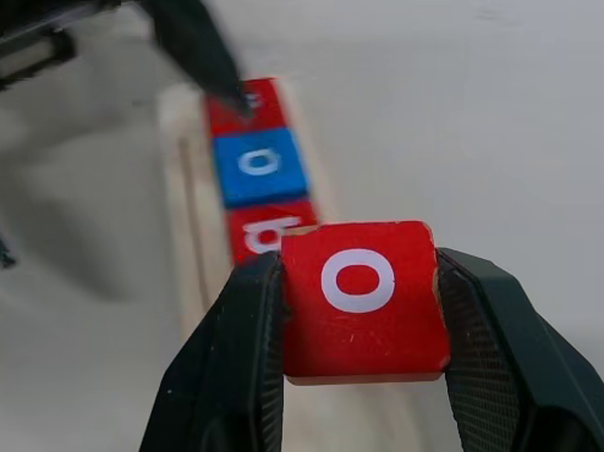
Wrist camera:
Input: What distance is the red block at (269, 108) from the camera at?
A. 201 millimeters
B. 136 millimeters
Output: A.
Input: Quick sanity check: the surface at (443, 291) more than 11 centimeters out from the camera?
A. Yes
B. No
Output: B.
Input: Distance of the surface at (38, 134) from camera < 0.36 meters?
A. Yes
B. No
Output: A.
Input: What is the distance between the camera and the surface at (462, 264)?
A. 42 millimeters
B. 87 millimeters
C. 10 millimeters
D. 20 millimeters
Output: B.
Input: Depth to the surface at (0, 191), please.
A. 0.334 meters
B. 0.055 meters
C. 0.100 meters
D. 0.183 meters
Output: D.
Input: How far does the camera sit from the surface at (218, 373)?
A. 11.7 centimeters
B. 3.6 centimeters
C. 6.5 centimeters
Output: C.
